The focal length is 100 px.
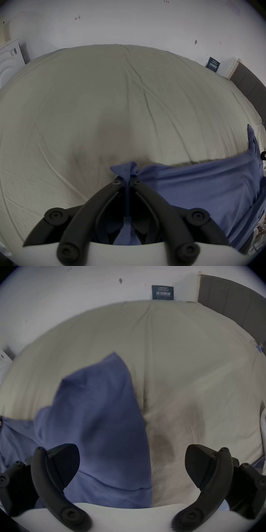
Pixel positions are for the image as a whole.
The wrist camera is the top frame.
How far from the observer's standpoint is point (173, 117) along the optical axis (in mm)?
173

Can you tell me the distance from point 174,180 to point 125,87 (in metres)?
0.201

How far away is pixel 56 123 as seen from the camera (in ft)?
0.433

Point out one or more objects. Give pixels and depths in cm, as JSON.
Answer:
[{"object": "shirt", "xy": [194, 190], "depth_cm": 14.4}]

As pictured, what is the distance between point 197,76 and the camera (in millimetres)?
337

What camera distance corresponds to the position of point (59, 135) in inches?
4.87

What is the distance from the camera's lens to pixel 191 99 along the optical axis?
0.716ft

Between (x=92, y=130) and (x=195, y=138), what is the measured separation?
0.176 meters

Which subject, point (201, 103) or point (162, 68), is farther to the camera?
point (162, 68)

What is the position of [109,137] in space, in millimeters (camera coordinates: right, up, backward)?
(-33, -7, -135)

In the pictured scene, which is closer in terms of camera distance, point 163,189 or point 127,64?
point 163,189

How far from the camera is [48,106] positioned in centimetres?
14.7

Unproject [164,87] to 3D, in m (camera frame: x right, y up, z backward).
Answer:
(0.079, 0.112, -0.221)

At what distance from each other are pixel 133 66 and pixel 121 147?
0.866 feet

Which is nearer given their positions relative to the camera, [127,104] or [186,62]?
[127,104]

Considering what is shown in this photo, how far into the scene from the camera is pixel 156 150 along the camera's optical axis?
0.136 meters

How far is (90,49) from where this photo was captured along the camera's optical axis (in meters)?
0.372

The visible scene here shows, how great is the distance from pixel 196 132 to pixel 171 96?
9.8 centimetres
